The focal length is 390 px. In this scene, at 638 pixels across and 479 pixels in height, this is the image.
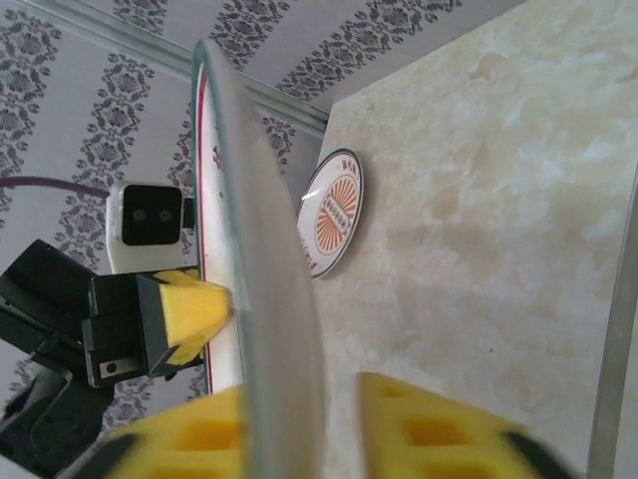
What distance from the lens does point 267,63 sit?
62.4cm

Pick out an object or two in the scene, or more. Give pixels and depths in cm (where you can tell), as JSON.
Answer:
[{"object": "held plate", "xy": [254, 220]}, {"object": "table", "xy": [478, 199], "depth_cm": 35.9}]

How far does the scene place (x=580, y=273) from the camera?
264 mm

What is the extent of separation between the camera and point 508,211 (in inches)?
12.89

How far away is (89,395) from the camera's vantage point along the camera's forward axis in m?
0.292

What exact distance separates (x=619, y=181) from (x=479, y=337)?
0.495 feet

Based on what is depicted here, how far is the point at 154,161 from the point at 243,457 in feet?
2.229

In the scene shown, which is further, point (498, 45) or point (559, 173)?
point (498, 45)

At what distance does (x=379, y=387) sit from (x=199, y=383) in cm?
70.7

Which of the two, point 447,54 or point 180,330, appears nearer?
point 180,330

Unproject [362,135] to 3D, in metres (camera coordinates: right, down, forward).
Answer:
(0.065, -0.163, 0.590)

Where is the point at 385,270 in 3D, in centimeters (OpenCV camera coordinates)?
(7.7, 3.2, 45.7)

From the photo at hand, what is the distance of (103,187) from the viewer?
2.065 feet

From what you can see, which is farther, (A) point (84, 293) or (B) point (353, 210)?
(B) point (353, 210)

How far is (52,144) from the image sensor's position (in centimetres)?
59.5

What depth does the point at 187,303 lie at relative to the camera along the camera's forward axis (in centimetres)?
20.9

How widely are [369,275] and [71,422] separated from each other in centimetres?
32.8

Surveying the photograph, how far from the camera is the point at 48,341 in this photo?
28.9 centimetres
